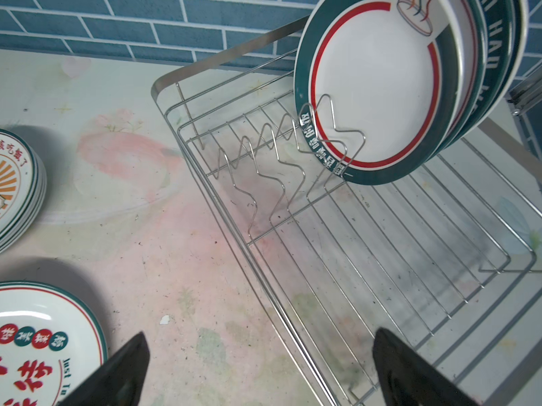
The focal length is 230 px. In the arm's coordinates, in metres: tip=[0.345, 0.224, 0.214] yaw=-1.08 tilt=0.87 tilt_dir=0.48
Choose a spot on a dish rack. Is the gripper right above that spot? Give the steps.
Dish rack: at (355, 258)
Where the gripper would land: (254, 325)
Error right in the image ≈ 0.138 m
Error up in the image ≈ 0.076 m
Image right, in the arm's axes = (cos(yaw), sin(yaw)) = (cos(-1.08), sin(-1.08)) = (0.471, -0.882)
Image up, in the arm's axes = (-sin(yaw), cos(yaw)) = (0.882, 0.471)
Move = error right × image right + error up × image up = 0.138 × (0.471, -0.882) + 0.076 × (0.882, 0.471) = (0.132, -0.086) m
Goal = tip + move = (0.345, 0.224) + (0.132, -0.086) = (0.477, 0.138) m
Length of the move = √(0.132² + (-0.086)²) = 0.158 m
Lined up (within 0.02 m)? 0.158 ≥ 0.02, so no
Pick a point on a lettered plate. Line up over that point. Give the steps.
Lettered plate: at (17, 344)
Where the gripper would land: (254, 325)
Error right in the image ≈ -0.278 m
Error up in the image ≈ -0.016 m
Image right, in the arm's axes = (cos(yaw), sin(yaw)) = (cos(-1.08), sin(-1.08)) = (0.471, -0.882)
Image up, in the arm's axes = (-sin(yaw), cos(yaw)) = (0.882, 0.471)
Move = error right × image right + error up × image up = -0.278 × (0.471, -0.882) + (-0.016) × (0.882, 0.471) = (-0.145, 0.238) m
Goal = tip + move = (0.345, 0.224) + (-0.145, 0.238) = (0.200, 0.462) m
Length of the move = √((-0.145)² + 0.238²) = 0.279 m
Lined up before moving (within 0.02 m)? 0.279 ≥ 0.02, so no
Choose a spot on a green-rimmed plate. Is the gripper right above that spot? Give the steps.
Green-rimmed plate: at (378, 57)
Where the gripper would land: (254, 325)
Error right in the image ≈ 0.128 m
Error up in the image ≈ 0.239 m
Image right, in the arm's axes = (cos(yaw), sin(yaw)) = (cos(-1.08), sin(-1.08)) = (0.471, -0.882)
Image up, in the arm's axes = (-sin(yaw), cos(yaw)) = (0.882, 0.471)
Move = error right × image right + error up × image up = 0.128 × (0.471, -0.882) + 0.239 × (0.882, 0.471) = (0.271, 0.000) m
Goal = tip + move = (0.345, 0.224) + (0.271, 0.000) = (0.616, 0.224) m
Length of the move = √(0.271² + 0.000²) = 0.271 m
Lined up (within 0.02 m)? 0.271 ≥ 0.02, so no
